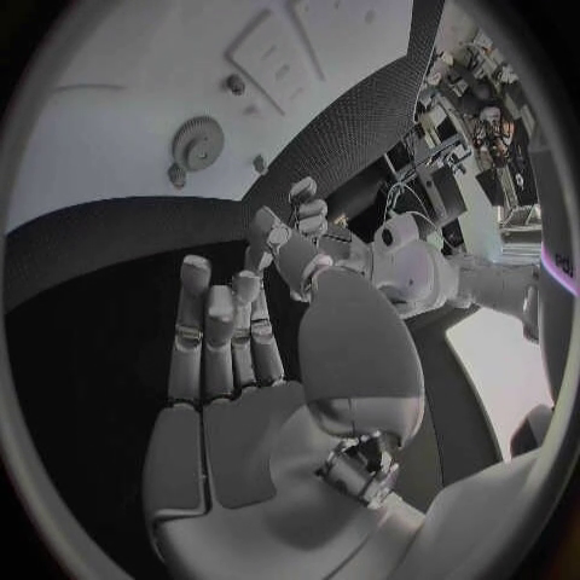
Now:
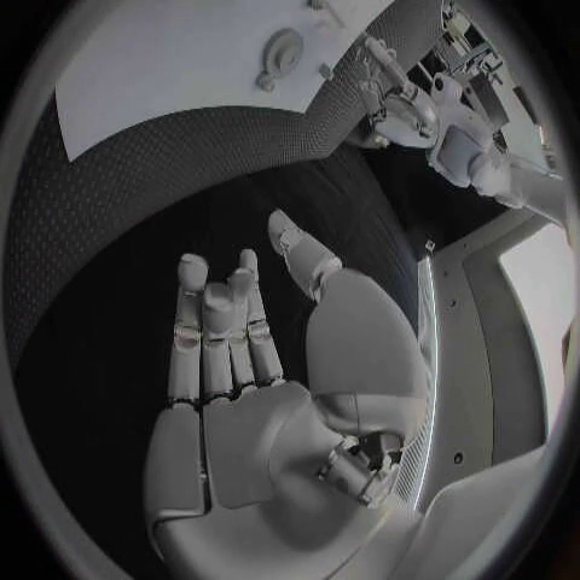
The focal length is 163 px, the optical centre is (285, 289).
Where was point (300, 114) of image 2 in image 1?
[235, 201]
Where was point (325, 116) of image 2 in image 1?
[270, 203]
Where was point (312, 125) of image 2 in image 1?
[254, 210]
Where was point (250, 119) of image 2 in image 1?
[171, 205]
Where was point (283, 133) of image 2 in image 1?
[216, 217]
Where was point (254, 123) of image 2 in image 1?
[177, 210]
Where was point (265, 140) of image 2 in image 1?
[194, 223]
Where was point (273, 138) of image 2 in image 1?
[205, 221]
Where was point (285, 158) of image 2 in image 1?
[224, 238]
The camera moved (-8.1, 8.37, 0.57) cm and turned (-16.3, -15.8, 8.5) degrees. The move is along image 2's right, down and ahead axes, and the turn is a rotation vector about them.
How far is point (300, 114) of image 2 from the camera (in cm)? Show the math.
Match in image 1: (235, 201)
Lens distortion: too large to triangulate
Depth ≈ 27.8 cm
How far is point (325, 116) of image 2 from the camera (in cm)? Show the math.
Match in image 1: (270, 203)
Lens distortion: too large to triangulate
Depth ≈ 34.3 cm
